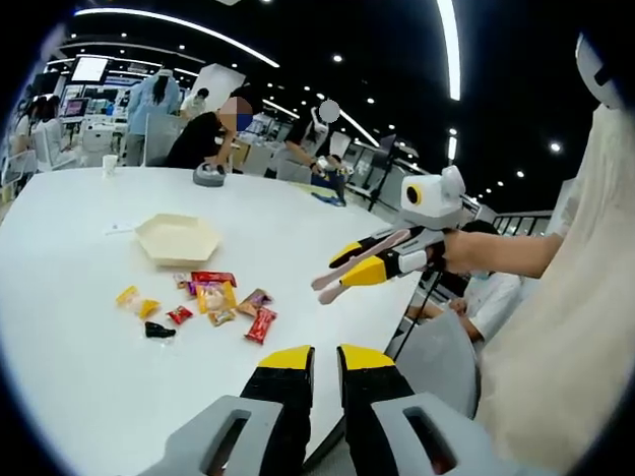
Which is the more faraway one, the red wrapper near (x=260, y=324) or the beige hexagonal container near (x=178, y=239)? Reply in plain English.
The beige hexagonal container, by depth.
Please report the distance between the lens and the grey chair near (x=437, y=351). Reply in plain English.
Approximately 30.9 cm.
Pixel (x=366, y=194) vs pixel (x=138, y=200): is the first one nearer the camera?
no
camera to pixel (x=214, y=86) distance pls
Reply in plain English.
Somewhere near 401.3 cm.
